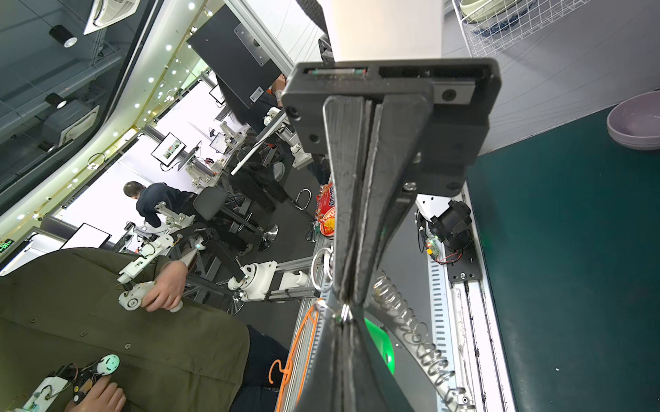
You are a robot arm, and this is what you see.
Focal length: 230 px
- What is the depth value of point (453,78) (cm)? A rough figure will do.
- Its depth is about 10 cm.
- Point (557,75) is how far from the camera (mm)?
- 566 mm or so.
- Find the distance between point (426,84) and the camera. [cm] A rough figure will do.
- That's 10 cm.
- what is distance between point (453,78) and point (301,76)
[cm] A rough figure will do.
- About 7 cm apart.
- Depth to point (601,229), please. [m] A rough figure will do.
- About 0.45 m from the camera.
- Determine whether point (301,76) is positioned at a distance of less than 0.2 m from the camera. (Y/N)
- Y
